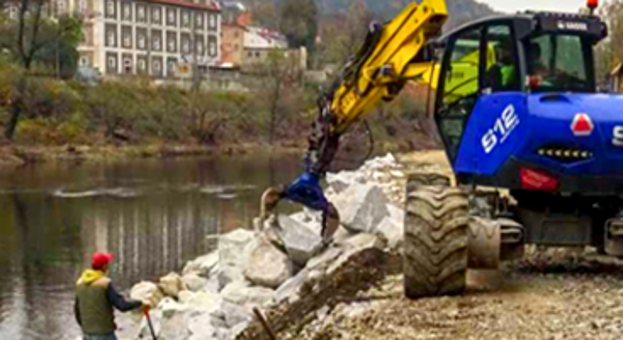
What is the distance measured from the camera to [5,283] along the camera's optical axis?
18.7m

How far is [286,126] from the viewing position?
72.1 metres

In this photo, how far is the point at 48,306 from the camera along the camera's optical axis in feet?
54.8

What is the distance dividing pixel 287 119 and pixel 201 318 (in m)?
62.1

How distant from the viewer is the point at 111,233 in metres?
25.2

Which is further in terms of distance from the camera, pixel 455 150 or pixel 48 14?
pixel 48 14

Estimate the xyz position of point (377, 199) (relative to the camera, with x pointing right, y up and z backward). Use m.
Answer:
(0.84, -0.37, -11.89)

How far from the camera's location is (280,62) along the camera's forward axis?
74.7 m

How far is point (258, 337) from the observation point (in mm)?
9185

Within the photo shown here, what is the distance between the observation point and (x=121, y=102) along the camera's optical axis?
219ft

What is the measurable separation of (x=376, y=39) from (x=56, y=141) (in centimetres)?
5092

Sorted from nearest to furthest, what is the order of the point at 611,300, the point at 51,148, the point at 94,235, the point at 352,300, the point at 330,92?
the point at 611,300 → the point at 352,300 → the point at 330,92 → the point at 94,235 → the point at 51,148

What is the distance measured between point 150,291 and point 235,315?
7077mm

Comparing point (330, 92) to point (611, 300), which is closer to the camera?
point (611, 300)

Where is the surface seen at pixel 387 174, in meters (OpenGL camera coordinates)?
(2.04, -0.11, -25.20)

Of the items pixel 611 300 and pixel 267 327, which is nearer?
pixel 611 300

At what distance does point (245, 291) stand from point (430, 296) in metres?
4.56

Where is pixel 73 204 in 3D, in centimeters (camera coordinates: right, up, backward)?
(-782, -116, -3158)

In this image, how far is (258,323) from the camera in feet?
30.8

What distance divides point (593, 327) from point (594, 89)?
292cm

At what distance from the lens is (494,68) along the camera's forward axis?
8765 millimetres

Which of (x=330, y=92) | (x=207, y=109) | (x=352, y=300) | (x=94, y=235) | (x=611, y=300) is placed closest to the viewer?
(x=611, y=300)

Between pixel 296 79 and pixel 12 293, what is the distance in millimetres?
58846
